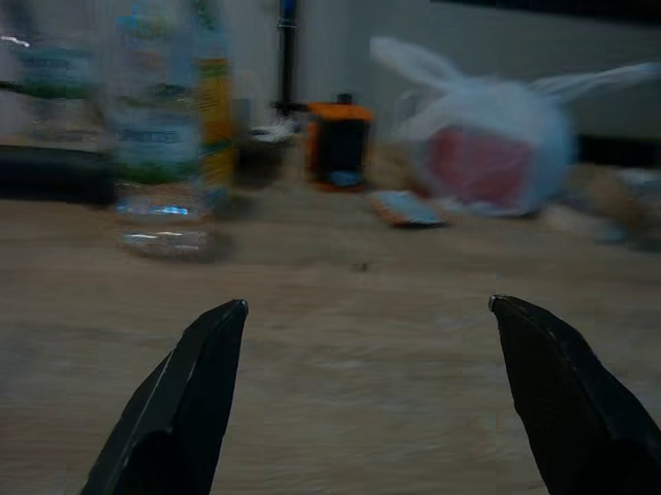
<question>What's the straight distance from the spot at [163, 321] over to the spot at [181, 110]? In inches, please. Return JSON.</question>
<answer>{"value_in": 5.3}</answer>
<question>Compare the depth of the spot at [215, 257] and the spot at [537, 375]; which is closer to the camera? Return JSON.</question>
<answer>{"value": "spot at [537, 375]"}</answer>
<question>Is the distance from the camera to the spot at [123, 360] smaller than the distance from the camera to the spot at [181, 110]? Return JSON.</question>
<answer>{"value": true}</answer>
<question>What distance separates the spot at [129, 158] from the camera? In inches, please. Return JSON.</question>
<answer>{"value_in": 10.8}</answer>
